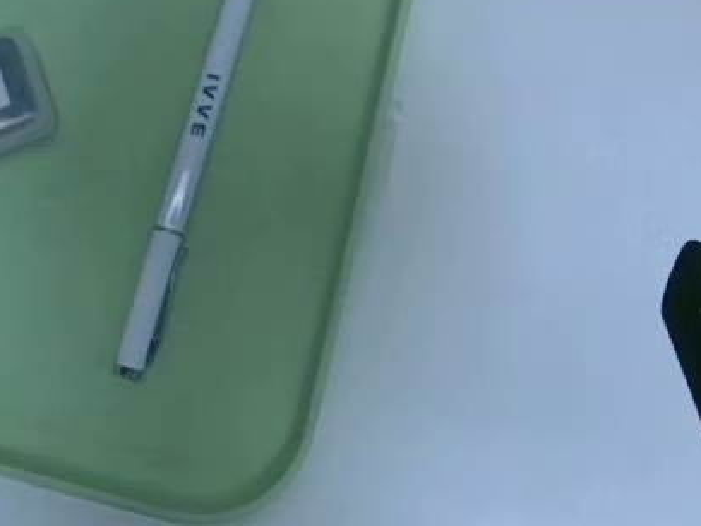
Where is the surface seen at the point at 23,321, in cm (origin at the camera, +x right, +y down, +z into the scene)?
(-10.6, 1.9, 34.9)

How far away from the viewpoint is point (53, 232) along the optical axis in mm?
354

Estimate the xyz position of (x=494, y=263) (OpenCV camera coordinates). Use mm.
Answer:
(41, 0, 346)

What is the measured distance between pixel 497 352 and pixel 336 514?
6.8 centimetres

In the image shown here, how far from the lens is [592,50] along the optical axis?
354mm

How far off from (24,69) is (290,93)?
0.09m

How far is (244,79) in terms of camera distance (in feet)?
1.17

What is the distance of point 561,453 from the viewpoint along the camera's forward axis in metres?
0.34

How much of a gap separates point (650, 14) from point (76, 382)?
20.6cm

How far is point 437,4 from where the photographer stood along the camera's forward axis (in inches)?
14.13

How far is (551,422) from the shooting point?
338 mm

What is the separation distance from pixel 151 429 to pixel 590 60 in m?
0.17

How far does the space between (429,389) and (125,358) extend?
0.09 meters

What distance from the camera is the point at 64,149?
358mm

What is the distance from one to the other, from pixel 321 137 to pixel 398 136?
2.3 centimetres

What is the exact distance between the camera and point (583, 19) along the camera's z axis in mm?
356

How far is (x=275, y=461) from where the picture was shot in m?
0.34

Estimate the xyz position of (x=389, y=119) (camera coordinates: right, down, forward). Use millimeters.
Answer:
(10, -44, 354)
